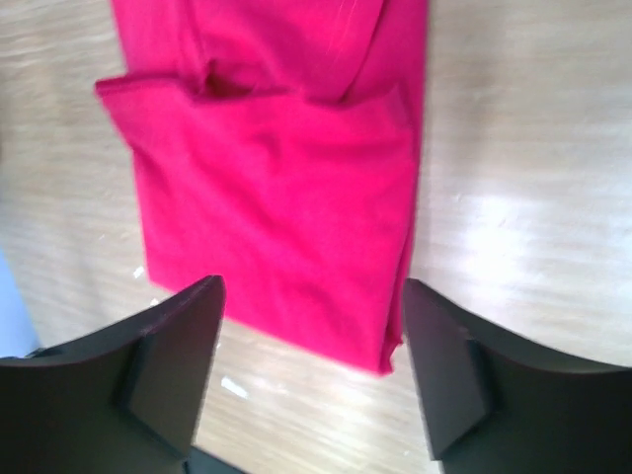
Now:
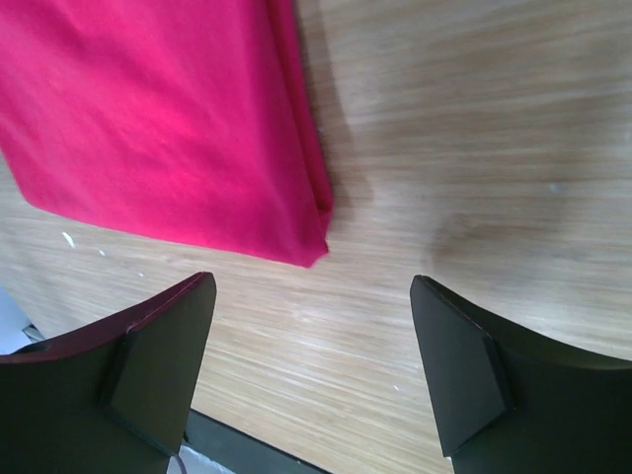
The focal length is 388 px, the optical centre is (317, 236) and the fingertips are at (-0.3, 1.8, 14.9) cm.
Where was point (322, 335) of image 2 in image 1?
[363, 413]
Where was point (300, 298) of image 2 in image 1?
[355, 387]
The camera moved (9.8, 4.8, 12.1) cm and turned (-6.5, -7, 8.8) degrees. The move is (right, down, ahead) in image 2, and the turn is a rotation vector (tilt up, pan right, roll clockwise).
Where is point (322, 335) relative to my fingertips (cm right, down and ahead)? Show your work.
In image 1: (363, 413)
Lens distortion: small
Corrected for the turn = (363, 413) rotated by (6.5, 7, -8.8) degrees = (432, 354)
Disparity in x = 432 - 322 = 110 px
Pixels from centre = 432 - 317 = 115 px
Depth = (focal length * move right - pixels from centre * move ahead) / disparity = (388 * 9.8 - 115 * 12.1) / 110 = (3802.4 - 1391.5) / 110 = 2410.9 / 110 = 21.9 cm
Right of the camera = (x - centre x) * depth / focal length = (322 - 317) * 21.9 / 388 = 0.3 cm
Down from the camera = (y - centre y) * depth / focal length = (335 - 236) * 21.9 / 388 = 5.6 cm
From the fingertips = (right, down, depth) - fingertips = (0.3, 5.6, 21.9) - (-0.3, 1.8, 14.9) = (0.6, 3.8, 7.0) cm
Between the fingers? no
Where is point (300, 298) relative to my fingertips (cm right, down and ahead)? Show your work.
In image 1: (355, 387)
Lens distortion: small
Corrected for the turn = (355, 387) rotated by (6.5, 7, -8.8) degrees = (421, 330)
Disparity in x = 421 - 300 = 121 px
Pixels from centre = 421 - 317 = 104 px
Depth = (focal length * move right - pixels from centre * move ahead) / disparity = (388 * 9.8 - 104 * 12.1) / 121 = (3802.4 - 1258.4) / 121 = 2544 / 121 = 21.0 cm
Right of the camera = (x - centre x) * depth / focal length = (300 - 317) * 21.0 / 388 = -0.9 cm
Down from the camera = (y - centre y) * depth / focal length = (298 - 236) * 21.0 / 388 = 3.4 cm
From the fingertips = (right, down, depth) - fingertips = (-0.9, 3.4, 21.0) - (-0.3, 1.8, 14.9) = (-0.6, 1.6, 6.1) cm
Between the fingers? no
